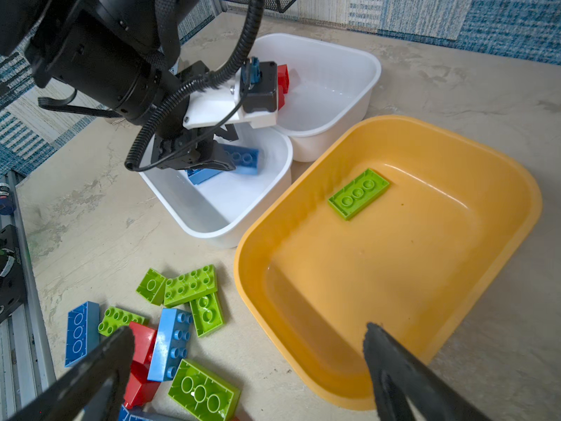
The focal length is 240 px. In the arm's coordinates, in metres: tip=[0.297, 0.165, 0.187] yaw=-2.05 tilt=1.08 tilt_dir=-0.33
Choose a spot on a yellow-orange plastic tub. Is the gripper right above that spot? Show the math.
Yellow-orange plastic tub: pixel (400, 268)
Spot straight below the gripper: (285, 359)
Error right in the image ≈ 0.116 m
Error up in the image ≈ 0.073 m
Image right, in the arm's axes = (cos(yaw), sin(yaw)) = (cos(-2.05), sin(-2.05)) = (-0.461, -0.887)
Image up, in the arm's axes = (-sin(yaw), cos(yaw)) = (0.887, -0.461)
Move = error right · image right + error up · image up = 0.116 · (-0.461, -0.887) + 0.073 · (0.887, -0.461) = (0.011, -0.137) m
Target = tip + move = (0.297, 0.165) + (0.011, -0.137) = (0.308, 0.028) m
Distance to move = √(0.011² + (-0.137)²) = 0.137 m
Lined up (within 0.02 m)? 0.137 ≥ 0.02, so no
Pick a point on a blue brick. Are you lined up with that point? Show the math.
Blue brick: pixel (174, 335)
Spot straight below the gripper: (285, 359)
Error right in the image ≈ -0.123 m
Error up in the image ≈ 0.025 m
Image right, in the arm's axes = (cos(yaw), sin(yaw)) = (cos(-2.05), sin(-2.05)) = (-0.461, -0.887)
Image up, in the arm's axes = (-sin(yaw), cos(yaw)) = (0.887, -0.461)
Move = error right · image right + error up · image up = -0.123 · (-0.461, -0.887) + 0.025 · (0.887, -0.461) = (0.079, 0.098) m
Target = tip + move = (0.297, 0.165) + (0.079, 0.098) = (0.376, 0.263) m
Distance to move = √(0.079² + 0.098²) = 0.126 m
Lined up (within 0.02 m)? 0.126 ≥ 0.02, so no
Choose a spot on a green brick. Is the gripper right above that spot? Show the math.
Green brick: pixel (351, 199)
Spot straight below the gripper: (285, 359)
Error right in the image ≈ 0.087 m
Error up in the image ≈ 0.150 m
Image right, in the arm's axes = (cos(yaw), sin(yaw)) = (cos(-2.05), sin(-2.05)) = (-0.461, -0.887)
Image up, in the arm's axes = (-sin(yaw), cos(yaw)) = (0.887, -0.461)
Move = error right · image right + error up · image up = 0.087 · (-0.461, -0.887) + 0.150 · (0.887, -0.461) = (0.093, -0.146) m
Target = tip + move = (0.297, 0.165) + (0.093, -0.146) = (0.390, 0.019) m
Distance to move = √(0.093² + (-0.146)²) = 0.173 m
Lined up (within 0.02 m)? 0.173 ≥ 0.02, so no
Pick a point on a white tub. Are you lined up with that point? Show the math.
White tub: pixel (335, 73)
Spot straight below the gripper: (285, 359)
Error right in the image ≈ 0.110 m
Error up in the image ≈ 0.354 m
Image right, in the arm's axes = (cos(yaw), sin(yaw)) = (cos(-2.05), sin(-2.05)) = (-0.461, -0.887)
Image up, in the arm's axes = (-sin(yaw), cos(yaw)) = (0.887, -0.461)
Move = error right · image right + error up · image up = 0.110 · (-0.461, -0.887) + 0.354 · (0.887, -0.461) = (0.263, -0.261) m
Target = tip + move = (0.297, 0.165) + (0.263, -0.261) = (0.560, -0.096) m
Distance to move = √(0.263² + (-0.261)²) = 0.371 m
Lined up (within 0.02 m)? 0.371 ≥ 0.02, so no
